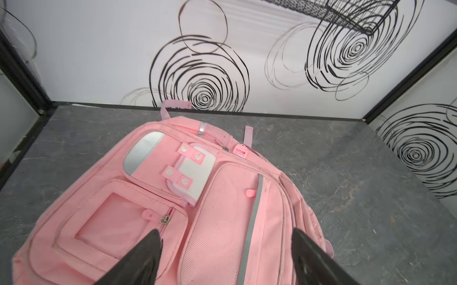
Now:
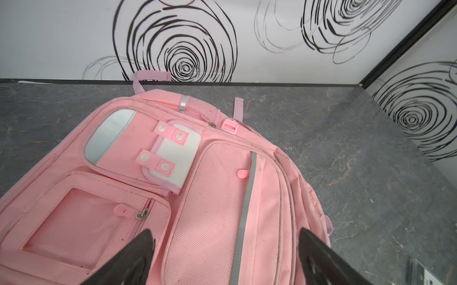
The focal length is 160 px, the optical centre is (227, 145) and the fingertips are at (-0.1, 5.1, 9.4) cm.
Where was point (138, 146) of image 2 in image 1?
[164, 162]
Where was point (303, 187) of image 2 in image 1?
[304, 209]
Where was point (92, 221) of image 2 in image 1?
[125, 221]
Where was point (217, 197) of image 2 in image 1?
[227, 212]
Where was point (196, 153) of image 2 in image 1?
[211, 172]
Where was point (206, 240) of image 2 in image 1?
[217, 249]
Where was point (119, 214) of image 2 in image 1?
[146, 218]
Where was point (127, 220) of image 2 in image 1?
[152, 224]
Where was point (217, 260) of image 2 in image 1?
[225, 267]
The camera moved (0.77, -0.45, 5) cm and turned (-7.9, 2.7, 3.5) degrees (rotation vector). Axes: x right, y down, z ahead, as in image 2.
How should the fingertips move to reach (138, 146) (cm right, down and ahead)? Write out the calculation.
Same point in image 1: (164, 162)
Lens distortion: small
With the camera's turn undone = (164, 162) rotated by (7.9, -2.7, -3.5) degrees = (156, 144)
Shift in x = 156 − 138 = 18 px
Pixels from centre = 156 − 227 = -71 px
Depth = (focal length × move right − pixels from centre × move ahead) / shift = (160 × 0.77 − (-71) × 5) / 18 = (123.2 − (-355)) / 18 = 478.2 / 18 = 26.6 cm
Right of the camera = (x − centre x) × depth / focal length = (138 − 227) × 26.6 / 160 = -14.8 cm
Down from the camera = (y − centre y) × depth / focal length = (146 − 145) × 26.6 / 160 = 0.2 cm
Offset = (right, down, depth) − fingertips = (-14.8, 0.2, 26.6) − (-0.1, 5.1, 9.4) = (-14.7, -4.9, 17.2) cm
Would the fingertips close on that exact spot? no
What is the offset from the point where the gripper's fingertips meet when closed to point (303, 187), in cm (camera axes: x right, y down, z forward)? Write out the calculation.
Same point in image 1: (304, 209)
Lens distortion: small
With the camera's turn undone = (304, 209) rotated by (7.9, -2.7, -3.5) degrees = (295, 179)
Shift in x = 295 − 303 = -8 px, too small to triangulate
Estimated depth ≈ 27.8 cm
Right of the camera ≈ 13.3 cm
Down from the camera ≈ 6.8 cm
Offset = (right, down, depth) − fingertips = (13.3, 6.8, 27.8) − (-0.1, 5.1, 9.4) = (13.4, 1.7, 18.4) cm
Would the fingertips close on that exact spot? no
